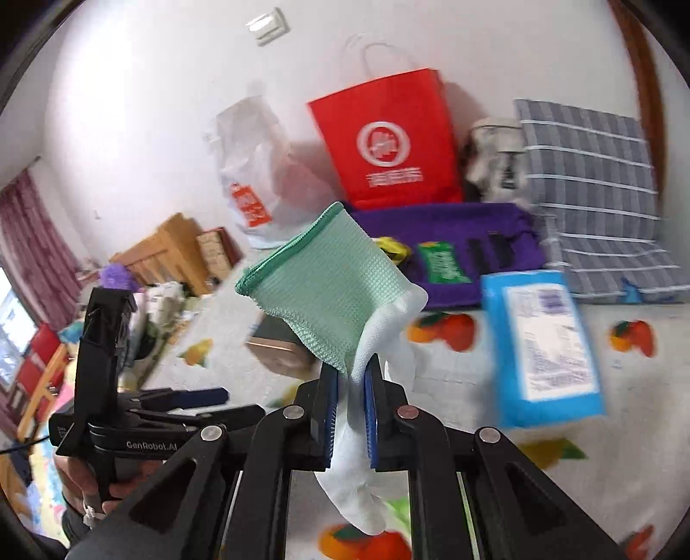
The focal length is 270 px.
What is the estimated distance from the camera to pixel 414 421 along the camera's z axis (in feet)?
0.235

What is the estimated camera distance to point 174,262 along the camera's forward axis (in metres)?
0.998

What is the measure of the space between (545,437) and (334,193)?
54.6 cm

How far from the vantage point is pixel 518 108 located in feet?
0.863

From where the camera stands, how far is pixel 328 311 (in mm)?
117

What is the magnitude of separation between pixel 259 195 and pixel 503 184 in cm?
43.8

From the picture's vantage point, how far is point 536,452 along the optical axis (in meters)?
0.151

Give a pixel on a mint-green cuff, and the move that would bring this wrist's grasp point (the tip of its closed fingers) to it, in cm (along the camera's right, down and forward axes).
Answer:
[328, 293], offset (-1.1, -3.6, -1.1)

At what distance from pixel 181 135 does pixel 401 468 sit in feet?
3.242

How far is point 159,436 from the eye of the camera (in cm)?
10.7

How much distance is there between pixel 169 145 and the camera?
67.1 centimetres

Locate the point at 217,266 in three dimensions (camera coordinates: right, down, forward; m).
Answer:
(-0.510, -0.105, 0.928)

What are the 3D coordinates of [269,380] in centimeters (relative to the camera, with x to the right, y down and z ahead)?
(-10.3, 11.0, 31.2)

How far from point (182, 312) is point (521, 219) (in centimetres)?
125.1

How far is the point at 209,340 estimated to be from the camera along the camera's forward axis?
1.357ft

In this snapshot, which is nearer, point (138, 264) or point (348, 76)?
point (348, 76)

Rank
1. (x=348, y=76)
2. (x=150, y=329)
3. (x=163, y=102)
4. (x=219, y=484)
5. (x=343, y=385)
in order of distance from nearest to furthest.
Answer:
(x=219, y=484) < (x=343, y=385) < (x=348, y=76) < (x=163, y=102) < (x=150, y=329)

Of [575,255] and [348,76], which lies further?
[348,76]
